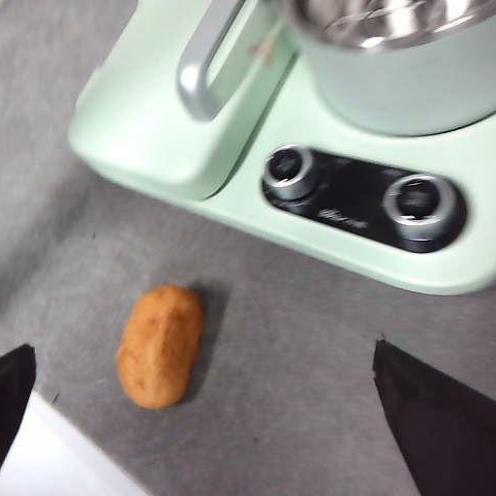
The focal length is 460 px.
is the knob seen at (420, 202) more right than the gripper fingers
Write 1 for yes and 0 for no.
1
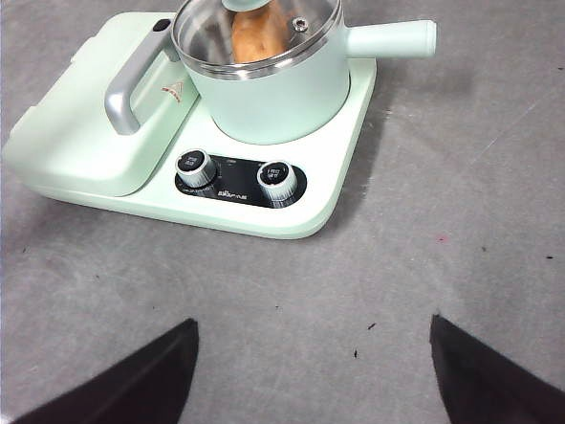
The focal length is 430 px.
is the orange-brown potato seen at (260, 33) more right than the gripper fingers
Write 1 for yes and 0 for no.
0
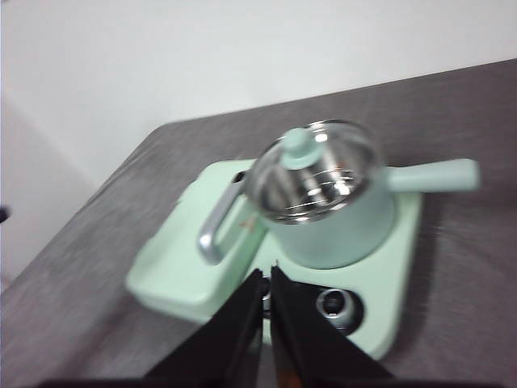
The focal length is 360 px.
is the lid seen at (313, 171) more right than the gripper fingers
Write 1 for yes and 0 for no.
1
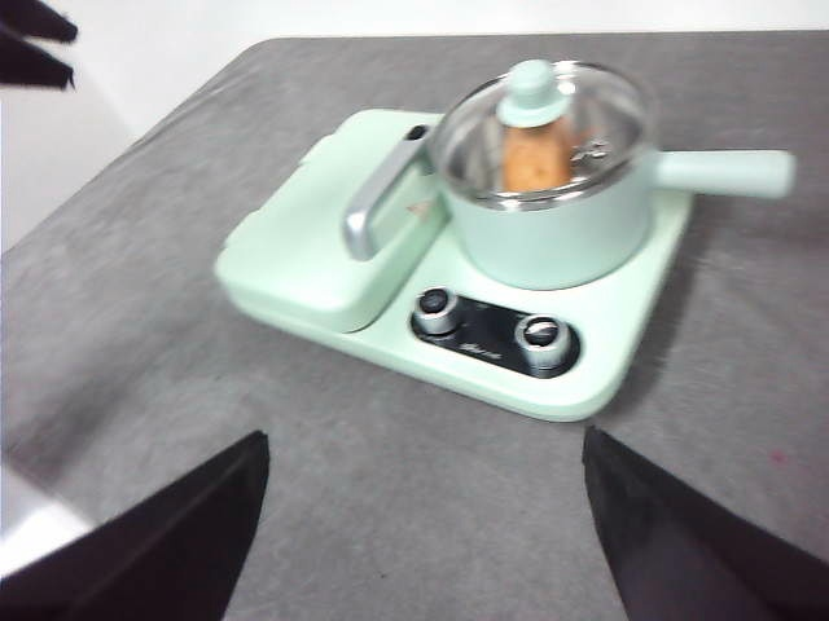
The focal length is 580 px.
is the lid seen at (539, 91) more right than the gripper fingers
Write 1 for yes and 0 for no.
1
